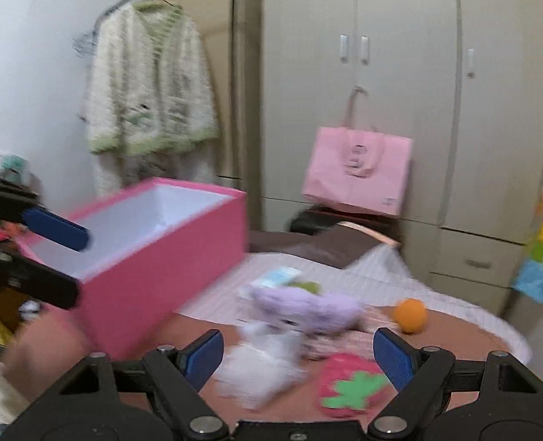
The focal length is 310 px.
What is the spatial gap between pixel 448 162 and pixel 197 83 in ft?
3.31

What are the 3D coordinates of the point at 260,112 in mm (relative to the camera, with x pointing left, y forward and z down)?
(55, 1341, -484)

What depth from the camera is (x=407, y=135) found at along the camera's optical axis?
94.9cm

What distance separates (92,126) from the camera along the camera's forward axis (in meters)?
0.97

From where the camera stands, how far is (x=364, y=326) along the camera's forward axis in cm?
29.8

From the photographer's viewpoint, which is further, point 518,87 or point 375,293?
point 518,87

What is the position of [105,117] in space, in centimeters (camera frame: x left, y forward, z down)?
(59.3, 96.8, -38.5)

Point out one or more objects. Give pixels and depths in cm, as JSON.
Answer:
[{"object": "cardigan", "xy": [151, 86], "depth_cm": 107.4}, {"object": "strawberry", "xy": [350, 387], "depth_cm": 22.5}, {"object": "pink box", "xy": [159, 270], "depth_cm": 33.6}]

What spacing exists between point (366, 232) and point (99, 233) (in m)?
0.51

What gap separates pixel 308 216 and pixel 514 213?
28.81 inches

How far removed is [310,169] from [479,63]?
2.260ft

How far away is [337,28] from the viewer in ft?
3.02

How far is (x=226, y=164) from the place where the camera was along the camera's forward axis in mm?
1460

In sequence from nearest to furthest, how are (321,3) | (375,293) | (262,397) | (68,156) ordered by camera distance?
(262,397) < (375,293) < (321,3) < (68,156)

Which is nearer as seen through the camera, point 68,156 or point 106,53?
point 106,53

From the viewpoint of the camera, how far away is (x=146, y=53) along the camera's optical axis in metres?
1.01

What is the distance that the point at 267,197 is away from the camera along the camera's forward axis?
4.190ft

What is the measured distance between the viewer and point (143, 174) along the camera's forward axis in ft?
5.52
